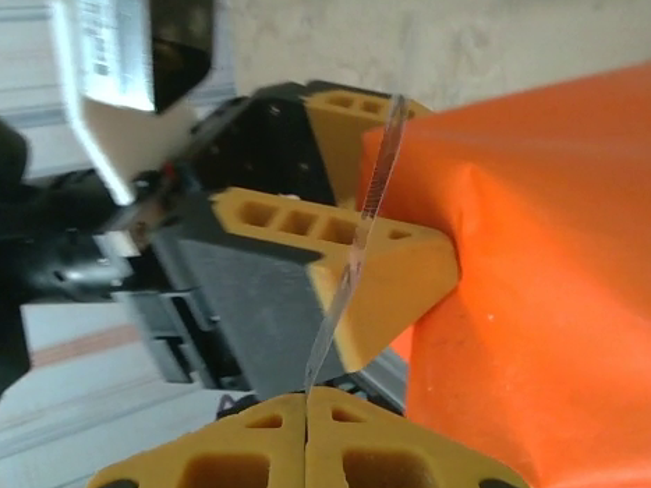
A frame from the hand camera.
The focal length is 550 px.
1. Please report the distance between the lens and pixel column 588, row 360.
Approximately 4.2 in
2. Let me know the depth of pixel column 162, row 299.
Approximately 6.2 in
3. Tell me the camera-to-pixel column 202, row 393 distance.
Approximately 32.6 in
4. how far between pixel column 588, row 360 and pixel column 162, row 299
Approximately 4.3 in
